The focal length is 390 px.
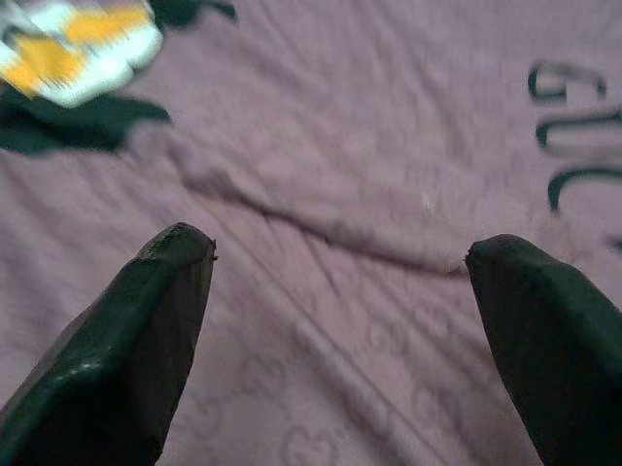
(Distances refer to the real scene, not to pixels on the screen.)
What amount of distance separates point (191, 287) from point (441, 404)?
0.318 feet

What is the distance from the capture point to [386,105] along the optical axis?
0.230 metres

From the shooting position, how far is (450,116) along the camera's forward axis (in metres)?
0.219

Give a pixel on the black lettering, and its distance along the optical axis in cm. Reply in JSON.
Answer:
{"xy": [544, 134], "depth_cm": 20.3}

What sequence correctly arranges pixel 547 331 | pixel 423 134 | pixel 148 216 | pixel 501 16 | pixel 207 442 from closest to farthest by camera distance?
pixel 547 331
pixel 207 442
pixel 148 216
pixel 423 134
pixel 501 16

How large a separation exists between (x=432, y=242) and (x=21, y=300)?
164mm

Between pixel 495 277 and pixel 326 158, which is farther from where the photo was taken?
pixel 326 158

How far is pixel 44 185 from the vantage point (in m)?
0.193

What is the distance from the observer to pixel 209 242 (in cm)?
10.3

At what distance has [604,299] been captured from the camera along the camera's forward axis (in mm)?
65

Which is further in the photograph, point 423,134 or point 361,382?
point 423,134

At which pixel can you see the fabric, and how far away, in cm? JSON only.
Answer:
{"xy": [321, 208], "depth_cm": 17.9}

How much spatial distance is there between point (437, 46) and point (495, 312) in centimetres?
23.4

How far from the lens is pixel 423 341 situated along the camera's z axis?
5.65 inches

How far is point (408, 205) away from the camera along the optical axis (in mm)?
175

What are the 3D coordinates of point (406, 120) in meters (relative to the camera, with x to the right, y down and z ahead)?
(0.054, -0.060, 0.219)

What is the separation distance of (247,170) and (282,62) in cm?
10.6

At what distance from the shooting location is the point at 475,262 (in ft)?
0.323

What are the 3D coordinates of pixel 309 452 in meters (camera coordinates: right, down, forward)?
(0.000, 0.070, 0.125)
